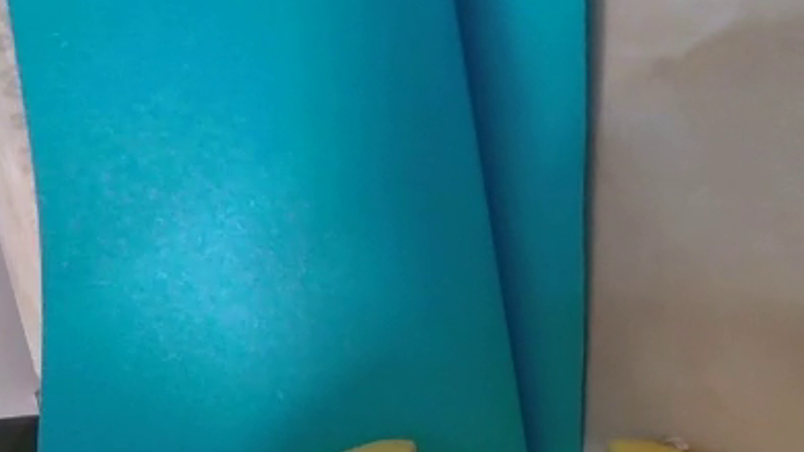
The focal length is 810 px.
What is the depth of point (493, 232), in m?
0.10
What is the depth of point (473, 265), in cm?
9.7
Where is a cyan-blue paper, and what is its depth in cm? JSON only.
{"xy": [269, 261], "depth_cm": 9.6}
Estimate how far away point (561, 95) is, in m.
0.09
